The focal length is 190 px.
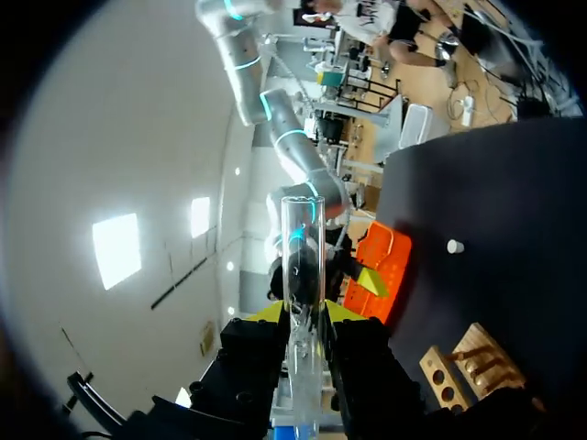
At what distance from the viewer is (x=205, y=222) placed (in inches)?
122.05

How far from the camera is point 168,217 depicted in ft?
6.704

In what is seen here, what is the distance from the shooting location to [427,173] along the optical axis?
364 millimetres

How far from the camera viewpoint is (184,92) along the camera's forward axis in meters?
1.649

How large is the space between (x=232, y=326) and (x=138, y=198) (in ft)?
7.058

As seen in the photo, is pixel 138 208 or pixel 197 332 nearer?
pixel 138 208

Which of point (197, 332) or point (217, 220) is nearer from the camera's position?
point (197, 332)

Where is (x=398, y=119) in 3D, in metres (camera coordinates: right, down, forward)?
(1.035, -1.195, 1.685)

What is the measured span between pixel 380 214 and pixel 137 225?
2.135 m

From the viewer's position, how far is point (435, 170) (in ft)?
1.102

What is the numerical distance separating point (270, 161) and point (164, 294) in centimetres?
418.5

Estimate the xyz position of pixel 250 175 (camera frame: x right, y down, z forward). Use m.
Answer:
(-1.428, -1.480, 5.064)

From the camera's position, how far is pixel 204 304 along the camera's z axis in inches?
131.96

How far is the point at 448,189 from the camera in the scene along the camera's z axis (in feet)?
0.955

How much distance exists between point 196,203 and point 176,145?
3.314ft

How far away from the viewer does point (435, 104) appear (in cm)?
113.9

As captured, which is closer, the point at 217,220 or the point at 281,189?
the point at 281,189
